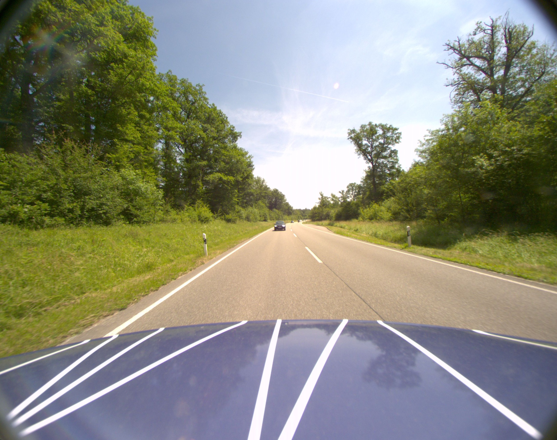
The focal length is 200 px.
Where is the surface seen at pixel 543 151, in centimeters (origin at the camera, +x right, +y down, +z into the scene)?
(1223, -328, 905)

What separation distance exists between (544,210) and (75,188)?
23.4 m

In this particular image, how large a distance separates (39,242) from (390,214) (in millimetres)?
34008

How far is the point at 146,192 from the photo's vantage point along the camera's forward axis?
1500cm

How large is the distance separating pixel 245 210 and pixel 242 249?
186 ft

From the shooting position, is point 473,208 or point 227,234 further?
point 227,234

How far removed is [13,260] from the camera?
18.7 ft

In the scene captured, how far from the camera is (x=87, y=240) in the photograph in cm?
861

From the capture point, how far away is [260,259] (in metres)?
8.52

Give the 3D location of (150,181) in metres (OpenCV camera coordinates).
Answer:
(-11.64, -3.71, 17.71)

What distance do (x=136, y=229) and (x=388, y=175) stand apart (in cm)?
5422

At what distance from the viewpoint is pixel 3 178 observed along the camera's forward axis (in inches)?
315

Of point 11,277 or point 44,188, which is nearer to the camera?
point 11,277

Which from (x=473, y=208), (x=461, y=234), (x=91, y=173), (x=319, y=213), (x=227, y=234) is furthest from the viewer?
(x=319, y=213)

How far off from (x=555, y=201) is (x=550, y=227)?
157 centimetres

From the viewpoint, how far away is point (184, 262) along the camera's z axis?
8788 mm

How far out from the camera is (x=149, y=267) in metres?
7.06

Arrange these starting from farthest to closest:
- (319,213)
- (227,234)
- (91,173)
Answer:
(319,213)
(227,234)
(91,173)

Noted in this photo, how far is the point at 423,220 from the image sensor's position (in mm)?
19302

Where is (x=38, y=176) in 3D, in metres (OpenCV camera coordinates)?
(-10.77, -2.03, 8.76)

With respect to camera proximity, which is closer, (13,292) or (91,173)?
(13,292)

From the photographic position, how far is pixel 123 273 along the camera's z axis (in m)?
6.40

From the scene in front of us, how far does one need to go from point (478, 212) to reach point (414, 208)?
1012cm
